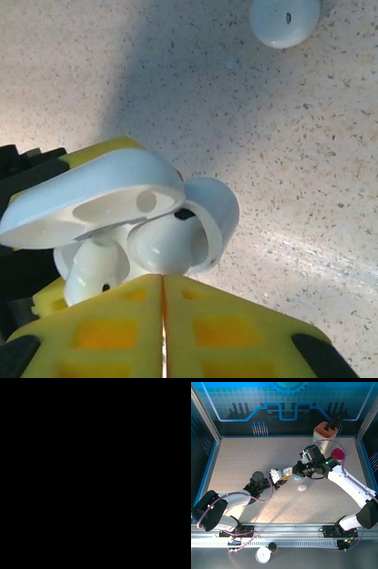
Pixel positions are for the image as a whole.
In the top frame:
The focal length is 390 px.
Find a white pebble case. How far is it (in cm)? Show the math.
Pixel: (285, 10)
Edge pixels: (250, 12), (320, 12)
Size in the image = 320 - 250 = 70 px
Real size ~ 4.8 cm
Depth = focal length * real size / size in the image = 390 * 4.8 / 70 = 26.7 cm
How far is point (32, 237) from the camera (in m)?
0.13
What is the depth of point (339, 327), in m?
0.28
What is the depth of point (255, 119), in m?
0.31
